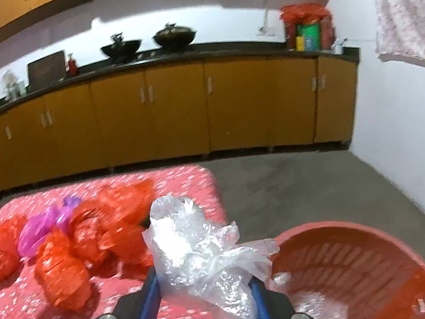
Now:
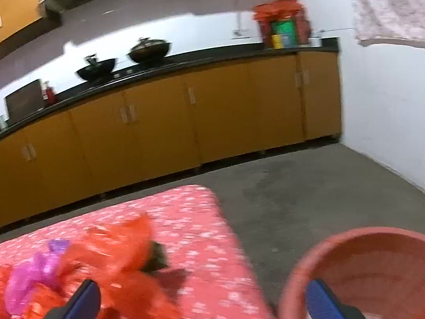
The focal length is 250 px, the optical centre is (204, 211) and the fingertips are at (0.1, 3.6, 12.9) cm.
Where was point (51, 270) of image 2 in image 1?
[64, 219]
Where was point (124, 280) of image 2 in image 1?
[126, 230]
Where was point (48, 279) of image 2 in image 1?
[60, 227]
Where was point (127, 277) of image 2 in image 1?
[129, 228]
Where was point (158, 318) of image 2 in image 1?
[148, 263]
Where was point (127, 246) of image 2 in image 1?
[133, 202]
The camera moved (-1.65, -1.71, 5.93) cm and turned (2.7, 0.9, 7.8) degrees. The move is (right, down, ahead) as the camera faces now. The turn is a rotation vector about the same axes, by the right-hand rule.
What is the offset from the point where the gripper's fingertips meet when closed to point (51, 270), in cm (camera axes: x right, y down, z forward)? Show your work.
In image 1: (64, 219)
Lens distortion: too large to triangulate
Depth by eye ≈ 27.1 cm
Right of the camera ≈ -19.7 cm
Down from the camera ≈ 7.6 cm
Offset = (right, down, depth) - fingertips = (-19.7, 7.6, 27.1) - (0.1, 3.6, 12.9) = (-19.8, 4.0, 14.2) cm
Between the fingers? no
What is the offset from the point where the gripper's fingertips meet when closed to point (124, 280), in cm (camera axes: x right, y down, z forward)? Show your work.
In image 1: (126, 230)
Lens distortion: too large to triangulate
Depth by eye ≈ 20.4 cm
Right of the camera ≈ -7.0 cm
Down from the camera ≈ 6.0 cm
Offset = (right, down, depth) - fingertips = (-7.0, 6.0, 20.4) - (0.1, 3.6, 12.9) = (-7.1, 2.4, 7.5) cm
Between the fingers? no
